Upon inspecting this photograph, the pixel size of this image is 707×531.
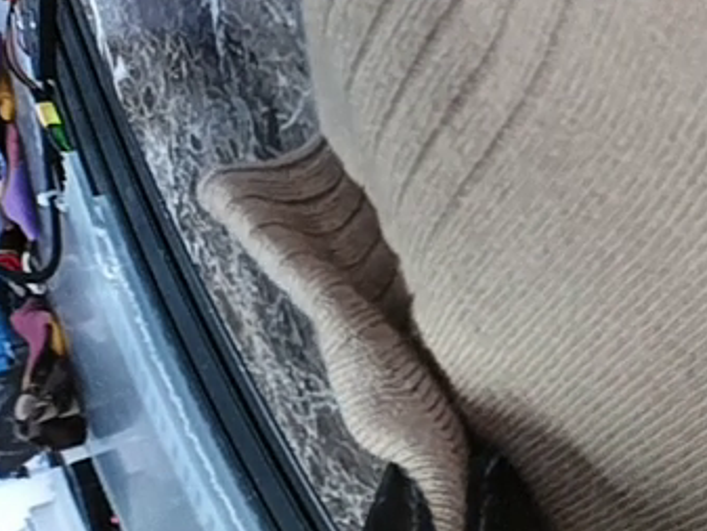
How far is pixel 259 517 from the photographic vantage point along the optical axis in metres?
0.218

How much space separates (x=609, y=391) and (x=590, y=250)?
1.4 centimetres

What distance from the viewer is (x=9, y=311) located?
2.058 feet

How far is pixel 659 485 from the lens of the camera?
0.064 metres

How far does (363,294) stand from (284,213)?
18 mm

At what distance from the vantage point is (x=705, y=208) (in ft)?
0.179

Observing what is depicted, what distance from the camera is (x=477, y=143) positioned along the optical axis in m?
0.076

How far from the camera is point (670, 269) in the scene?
59 mm

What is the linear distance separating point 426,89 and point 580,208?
0.082ft

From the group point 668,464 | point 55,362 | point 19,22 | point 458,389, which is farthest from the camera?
point 55,362

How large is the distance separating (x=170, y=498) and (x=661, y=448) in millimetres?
300

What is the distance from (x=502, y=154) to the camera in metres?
0.073

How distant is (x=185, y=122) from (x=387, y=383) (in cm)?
11.5

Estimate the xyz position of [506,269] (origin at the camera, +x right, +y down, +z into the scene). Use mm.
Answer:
(16, 1, 75)

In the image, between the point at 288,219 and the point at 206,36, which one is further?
the point at 206,36

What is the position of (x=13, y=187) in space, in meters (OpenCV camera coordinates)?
(-0.262, -0.055, 0.511)

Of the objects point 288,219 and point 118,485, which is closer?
point 288,219

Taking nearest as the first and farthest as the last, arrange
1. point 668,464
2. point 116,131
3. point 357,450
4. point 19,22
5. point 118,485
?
point 668,464 < point 357,450 < point 116,131 < point 19,22 < point 118,485

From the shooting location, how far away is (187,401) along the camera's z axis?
0.795 ft

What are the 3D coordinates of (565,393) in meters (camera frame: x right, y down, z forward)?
(0.022, 0.013, 0.071)

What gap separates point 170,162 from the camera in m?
0.198

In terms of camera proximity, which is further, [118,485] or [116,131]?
[118,485]
